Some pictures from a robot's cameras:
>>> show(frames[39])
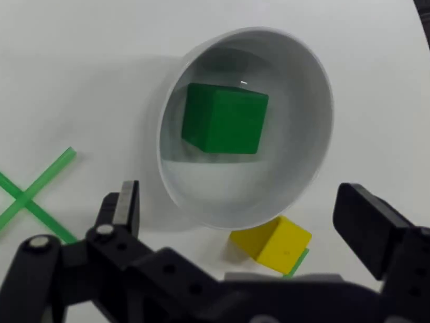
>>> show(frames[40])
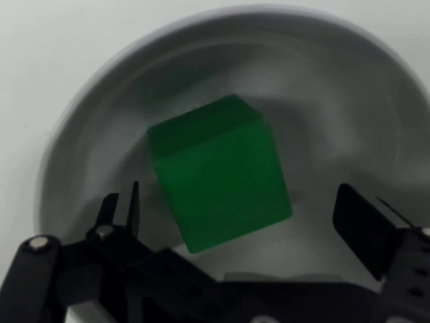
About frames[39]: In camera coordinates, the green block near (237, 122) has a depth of 288 millimetres.
